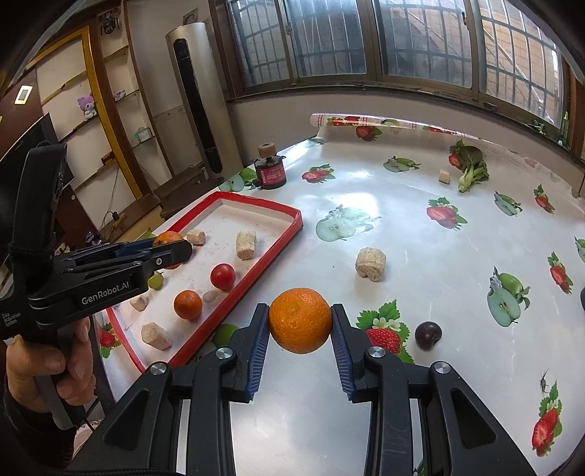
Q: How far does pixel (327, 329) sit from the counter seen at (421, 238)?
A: about 25 cm
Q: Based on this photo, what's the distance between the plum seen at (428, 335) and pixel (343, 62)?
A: about 171 cm
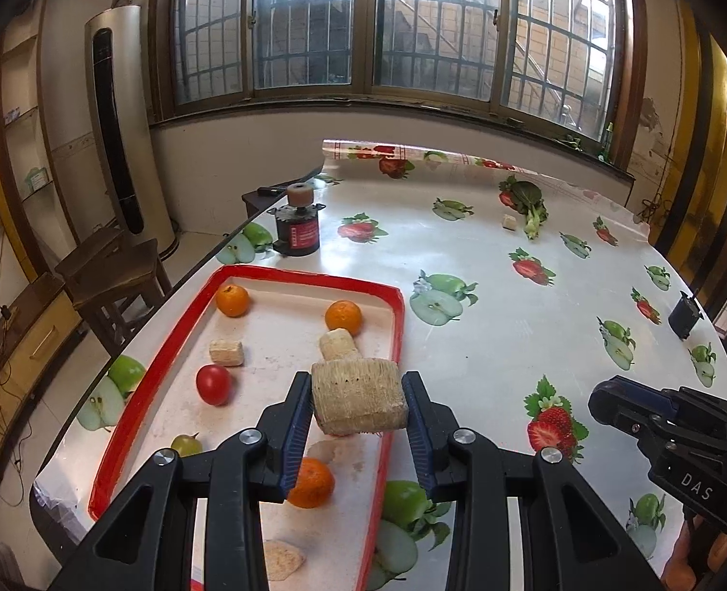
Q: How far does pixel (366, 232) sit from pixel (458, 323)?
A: about 20 cm
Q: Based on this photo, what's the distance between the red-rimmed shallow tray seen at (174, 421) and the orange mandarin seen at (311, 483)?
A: about 14 cm
